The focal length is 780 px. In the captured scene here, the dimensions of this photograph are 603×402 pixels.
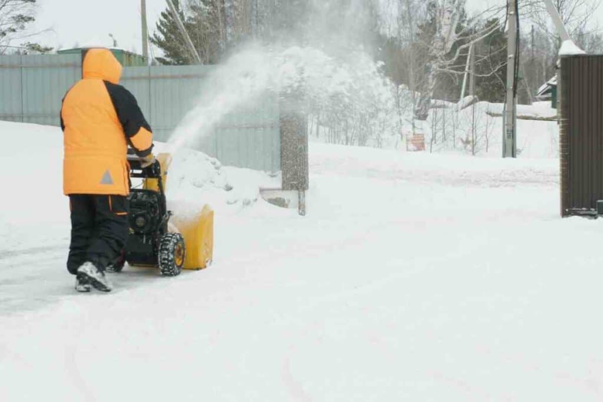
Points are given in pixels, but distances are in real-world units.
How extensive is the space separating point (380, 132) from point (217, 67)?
2179 cm

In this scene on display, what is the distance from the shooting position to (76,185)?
237 inches

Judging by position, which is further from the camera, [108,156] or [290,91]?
[290,91]

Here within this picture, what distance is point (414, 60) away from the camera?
109ft

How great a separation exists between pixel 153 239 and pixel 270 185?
6724mm

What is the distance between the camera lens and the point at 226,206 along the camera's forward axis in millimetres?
12688

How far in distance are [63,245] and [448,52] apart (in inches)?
1305

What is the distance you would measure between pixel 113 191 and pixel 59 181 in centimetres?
635

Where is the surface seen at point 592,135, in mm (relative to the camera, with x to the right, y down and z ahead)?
(4161, -944, 11102)

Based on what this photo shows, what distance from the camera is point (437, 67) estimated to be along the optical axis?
35.5 metres

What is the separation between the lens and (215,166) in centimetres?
1334

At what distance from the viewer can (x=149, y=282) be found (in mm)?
6664

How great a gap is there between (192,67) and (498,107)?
3822 cm

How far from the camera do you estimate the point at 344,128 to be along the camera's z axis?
32781 mm

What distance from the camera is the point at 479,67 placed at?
55.8 metres

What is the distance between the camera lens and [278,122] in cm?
1357

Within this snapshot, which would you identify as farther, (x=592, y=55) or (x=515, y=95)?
(x=515, y=95)

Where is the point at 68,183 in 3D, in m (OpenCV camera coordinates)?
(-1.82, -0.14, 6.06)

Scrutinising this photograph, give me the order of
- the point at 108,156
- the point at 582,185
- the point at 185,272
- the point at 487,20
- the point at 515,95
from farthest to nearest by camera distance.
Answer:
the point at 487,20
the point at 515,95
the point at 582,185
the point at 185,272
the point at 108,156

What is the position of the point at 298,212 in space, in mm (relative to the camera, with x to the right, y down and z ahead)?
(-56, 202, 13328)

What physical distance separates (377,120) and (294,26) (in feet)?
68.6

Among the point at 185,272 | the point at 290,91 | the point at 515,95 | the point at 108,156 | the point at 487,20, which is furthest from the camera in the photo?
the point at 487,20

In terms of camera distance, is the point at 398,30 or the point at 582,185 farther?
the point at 398,30
